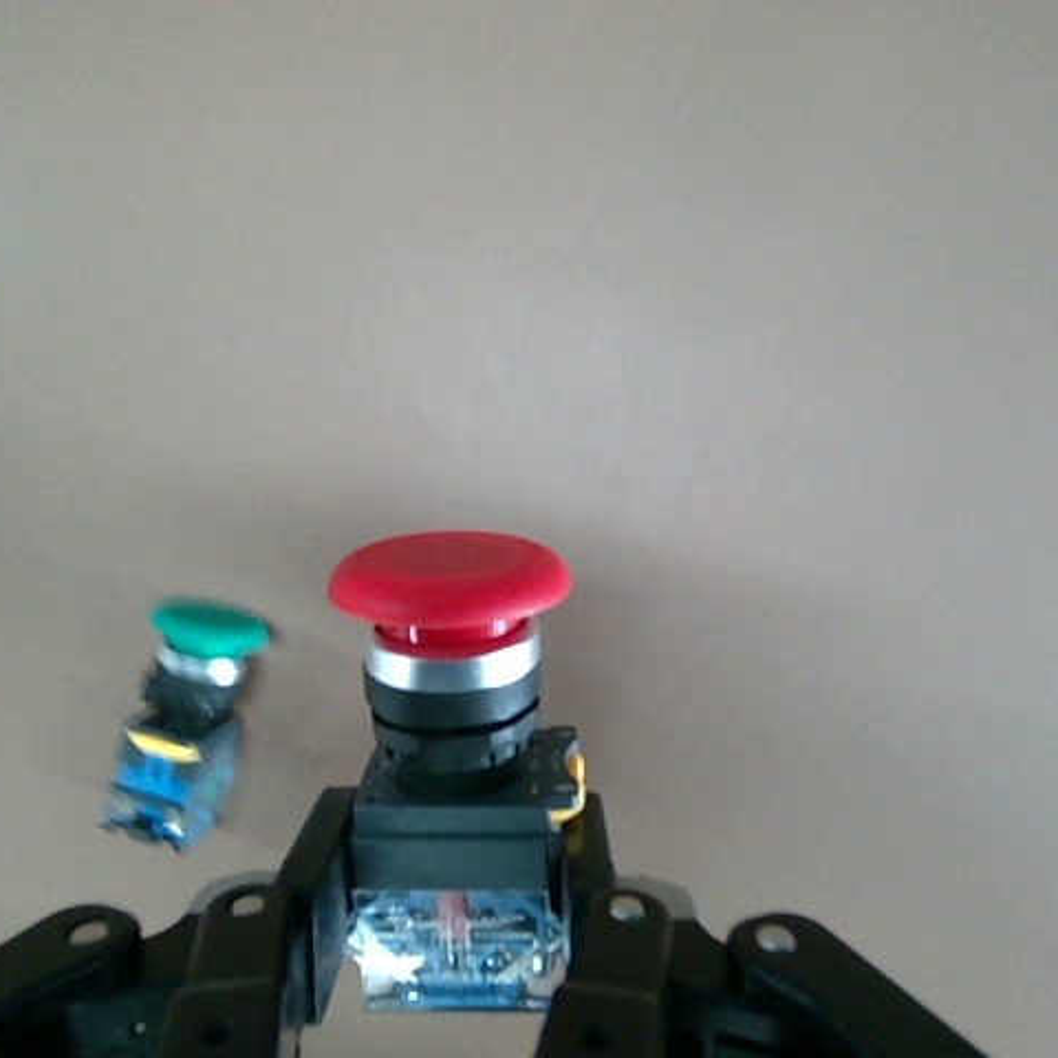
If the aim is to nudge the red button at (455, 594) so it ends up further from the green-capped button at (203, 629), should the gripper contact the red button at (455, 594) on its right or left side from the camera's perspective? Left
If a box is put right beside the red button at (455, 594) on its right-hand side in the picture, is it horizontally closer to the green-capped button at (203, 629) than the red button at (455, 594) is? No
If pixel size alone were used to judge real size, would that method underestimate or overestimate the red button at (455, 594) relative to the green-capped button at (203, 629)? Overestimate
